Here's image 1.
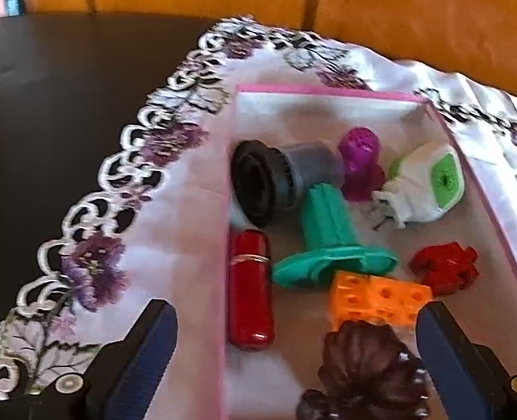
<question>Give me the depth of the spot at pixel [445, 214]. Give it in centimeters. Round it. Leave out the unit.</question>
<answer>28</answer>
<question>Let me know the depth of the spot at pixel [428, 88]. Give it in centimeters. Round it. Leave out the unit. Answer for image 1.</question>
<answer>41</answer>
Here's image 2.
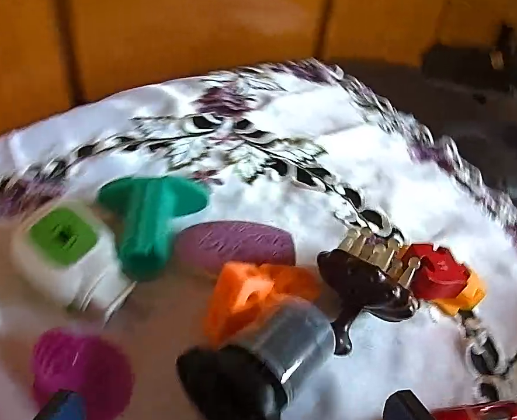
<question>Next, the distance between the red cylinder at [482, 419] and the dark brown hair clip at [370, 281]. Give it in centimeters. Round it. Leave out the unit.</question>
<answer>11</answer>
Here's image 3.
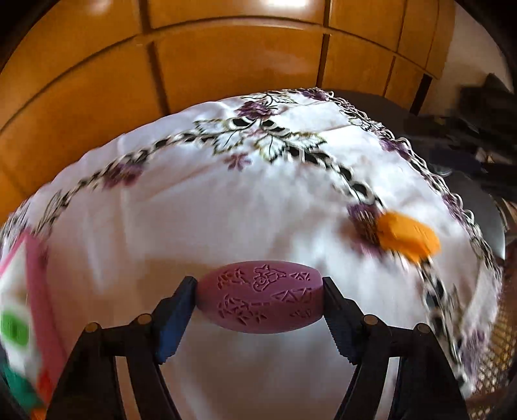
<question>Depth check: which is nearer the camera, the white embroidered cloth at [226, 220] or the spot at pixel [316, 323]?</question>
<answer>spot at pixel [316, 323]</answer>
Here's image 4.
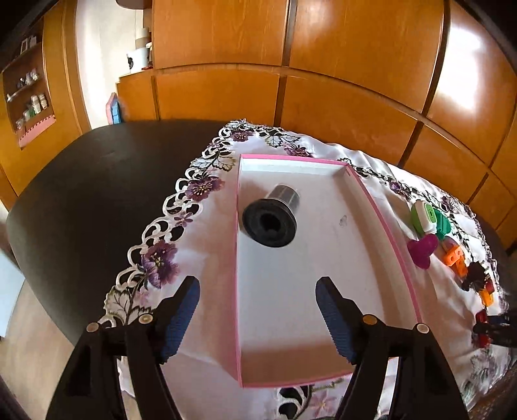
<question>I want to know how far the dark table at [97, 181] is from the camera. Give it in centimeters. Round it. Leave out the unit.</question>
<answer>30</answer>
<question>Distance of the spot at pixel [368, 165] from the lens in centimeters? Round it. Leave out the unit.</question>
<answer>38</answer>
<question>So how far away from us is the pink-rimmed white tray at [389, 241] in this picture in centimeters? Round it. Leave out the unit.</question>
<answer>21</answer>
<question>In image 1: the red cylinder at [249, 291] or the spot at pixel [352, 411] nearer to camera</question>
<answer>spot at pixel [352, 411]</answer>
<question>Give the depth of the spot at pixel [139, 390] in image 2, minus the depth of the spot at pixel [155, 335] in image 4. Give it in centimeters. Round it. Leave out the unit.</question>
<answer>10</answer>
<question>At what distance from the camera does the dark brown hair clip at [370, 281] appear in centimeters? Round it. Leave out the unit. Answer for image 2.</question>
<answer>17</answer>
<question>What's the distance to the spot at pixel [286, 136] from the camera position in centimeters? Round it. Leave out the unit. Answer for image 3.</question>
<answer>23</answer>
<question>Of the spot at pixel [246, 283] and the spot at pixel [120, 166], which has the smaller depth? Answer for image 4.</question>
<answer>spot at pixel [246, 283]</answer>
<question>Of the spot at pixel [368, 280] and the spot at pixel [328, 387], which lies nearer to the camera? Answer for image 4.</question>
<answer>spot at pixel [328, 387]</answer>
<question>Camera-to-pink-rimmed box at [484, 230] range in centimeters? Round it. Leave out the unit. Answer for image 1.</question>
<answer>25</answer>
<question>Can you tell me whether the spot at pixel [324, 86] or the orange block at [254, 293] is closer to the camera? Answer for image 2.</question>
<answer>orange block at [254, 293]</answer>
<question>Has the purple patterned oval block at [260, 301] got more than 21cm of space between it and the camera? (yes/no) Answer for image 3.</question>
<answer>No</answer>
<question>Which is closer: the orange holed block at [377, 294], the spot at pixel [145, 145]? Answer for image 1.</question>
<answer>orange holed block at [377, 294]</answer>
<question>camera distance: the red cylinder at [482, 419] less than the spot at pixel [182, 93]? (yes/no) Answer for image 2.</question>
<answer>Yes</answer>
